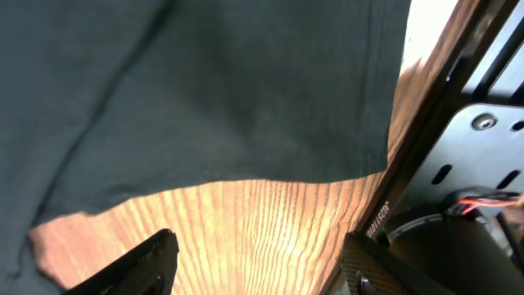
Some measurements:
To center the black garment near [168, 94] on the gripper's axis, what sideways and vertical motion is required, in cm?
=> In the wrist camera view, aligning the jaws with the black garment takes a move of 5.1 centimetres left and 3.6 centimetres up.
